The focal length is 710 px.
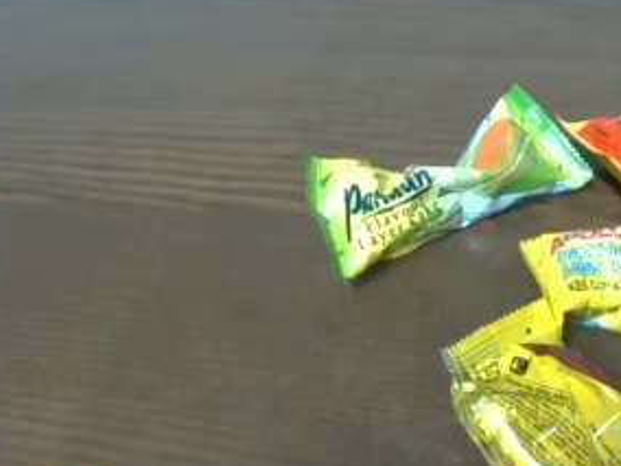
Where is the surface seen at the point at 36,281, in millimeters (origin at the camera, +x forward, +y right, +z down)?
(342, -120, 22)

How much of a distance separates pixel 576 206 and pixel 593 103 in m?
0.08

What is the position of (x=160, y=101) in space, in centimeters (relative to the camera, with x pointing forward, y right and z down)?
(43.6, -8.4, -7.5)

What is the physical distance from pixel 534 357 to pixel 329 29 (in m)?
0.30

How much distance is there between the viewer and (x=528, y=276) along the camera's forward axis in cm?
28.8

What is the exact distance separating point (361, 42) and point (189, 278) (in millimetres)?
204

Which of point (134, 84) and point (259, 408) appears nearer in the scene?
point (259, 408)

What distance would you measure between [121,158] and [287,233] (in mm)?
116

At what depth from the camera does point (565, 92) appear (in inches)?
14.75

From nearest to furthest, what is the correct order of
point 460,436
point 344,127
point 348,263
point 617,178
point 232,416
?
point 460,436 → point 232,416 → point 348,263 → point 617,178 → point 344,127

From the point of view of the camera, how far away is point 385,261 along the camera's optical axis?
12.16 inches

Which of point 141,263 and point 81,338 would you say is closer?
point 81,338

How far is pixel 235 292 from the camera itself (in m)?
0.31

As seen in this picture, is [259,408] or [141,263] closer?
[259,408]

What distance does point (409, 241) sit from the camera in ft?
0.99

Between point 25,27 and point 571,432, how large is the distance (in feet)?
1.56

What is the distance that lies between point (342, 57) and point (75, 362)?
0.24 meters

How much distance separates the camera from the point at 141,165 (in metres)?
0.39

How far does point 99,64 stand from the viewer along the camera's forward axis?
48.0 centimetres

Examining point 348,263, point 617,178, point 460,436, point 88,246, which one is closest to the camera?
point 460,436

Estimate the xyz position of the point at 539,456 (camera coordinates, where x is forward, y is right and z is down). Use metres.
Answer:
(0.208, 0.070, 0.069)

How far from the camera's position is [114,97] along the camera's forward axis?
17.64 inches

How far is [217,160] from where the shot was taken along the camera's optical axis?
38.3 centimetres
